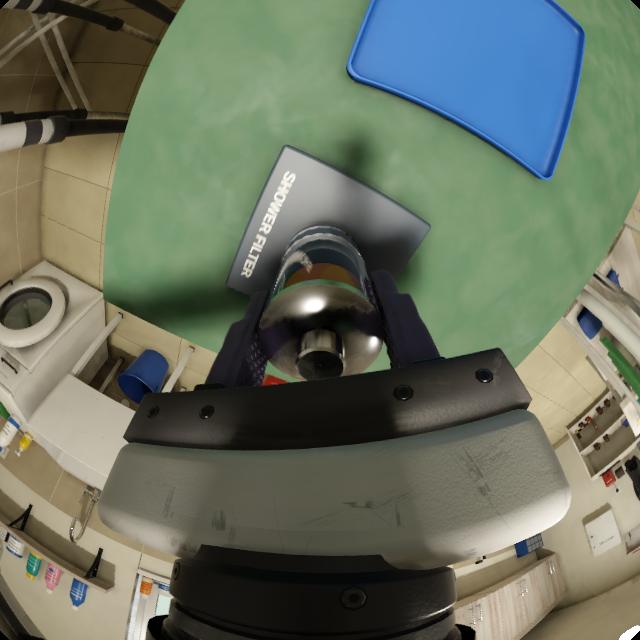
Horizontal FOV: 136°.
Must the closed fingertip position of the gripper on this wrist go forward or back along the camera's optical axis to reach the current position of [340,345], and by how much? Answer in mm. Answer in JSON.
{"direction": "back", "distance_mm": 45}

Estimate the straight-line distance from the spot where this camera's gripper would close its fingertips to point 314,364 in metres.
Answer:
0.057

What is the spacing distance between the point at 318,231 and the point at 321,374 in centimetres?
9.6

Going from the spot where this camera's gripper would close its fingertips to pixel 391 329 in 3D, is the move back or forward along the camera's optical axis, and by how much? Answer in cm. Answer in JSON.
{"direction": "back", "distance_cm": 5.4}

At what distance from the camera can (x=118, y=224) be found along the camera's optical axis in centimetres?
20.3

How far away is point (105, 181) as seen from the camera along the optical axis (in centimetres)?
85.9

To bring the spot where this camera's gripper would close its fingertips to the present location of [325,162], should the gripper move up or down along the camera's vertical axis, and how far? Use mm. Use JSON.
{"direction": "up", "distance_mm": 99}

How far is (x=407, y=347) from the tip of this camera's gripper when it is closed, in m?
0.074

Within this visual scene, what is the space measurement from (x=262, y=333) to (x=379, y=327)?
0.051 meters

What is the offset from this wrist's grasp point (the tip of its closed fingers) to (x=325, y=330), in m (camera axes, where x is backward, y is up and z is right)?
(0.043, -0.018, 0.001)

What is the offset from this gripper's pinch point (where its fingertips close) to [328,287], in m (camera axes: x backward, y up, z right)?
(0.049, -0.001, 0.002)

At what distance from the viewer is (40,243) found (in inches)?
38.63

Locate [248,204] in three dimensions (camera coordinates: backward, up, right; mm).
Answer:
(-200, 94, -58)

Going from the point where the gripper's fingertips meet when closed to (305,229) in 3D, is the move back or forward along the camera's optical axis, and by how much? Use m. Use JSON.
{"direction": "forward", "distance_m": 0.025}

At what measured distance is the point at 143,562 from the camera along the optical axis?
76.6 centimetres

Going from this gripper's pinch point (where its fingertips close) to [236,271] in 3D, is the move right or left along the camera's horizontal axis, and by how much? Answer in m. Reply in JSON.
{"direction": "left", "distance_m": 0.072}

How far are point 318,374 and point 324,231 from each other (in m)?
0.097

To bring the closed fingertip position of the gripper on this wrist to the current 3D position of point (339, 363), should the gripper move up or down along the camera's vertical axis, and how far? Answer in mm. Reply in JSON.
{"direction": "down", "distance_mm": 31}

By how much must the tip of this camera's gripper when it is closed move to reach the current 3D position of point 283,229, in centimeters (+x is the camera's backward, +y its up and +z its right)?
(-4.5, 5.6, -2.9)

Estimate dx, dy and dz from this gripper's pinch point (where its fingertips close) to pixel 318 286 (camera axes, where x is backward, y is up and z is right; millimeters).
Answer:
(49, -1, -2)
